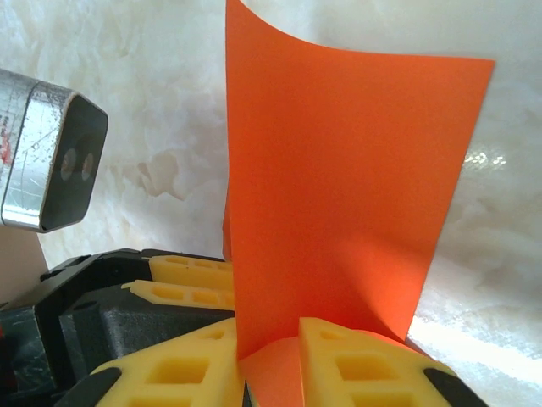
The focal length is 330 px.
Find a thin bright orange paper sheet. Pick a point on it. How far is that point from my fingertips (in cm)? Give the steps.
Where the fingertips would meet: pixel (273, 333), depth ≈ 9.3 cm
Thin bright orange paper sheet: pixel (349, 142), depth ≈ 11.1 cm
Forward = object depth − fingertip depth = 11.1 − 9.3 = 1.8 cm
Right of the fingertips ≈ 2.5 cm
Down from the fingertips ≈ -5.7 cm
Distance = √(forward² + right² + down²) = √(1.8² + 2.5² + (-5.7)²) = 6.5 cm
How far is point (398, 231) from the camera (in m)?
0.11
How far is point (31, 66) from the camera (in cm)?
28.2
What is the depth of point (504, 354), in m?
0.10
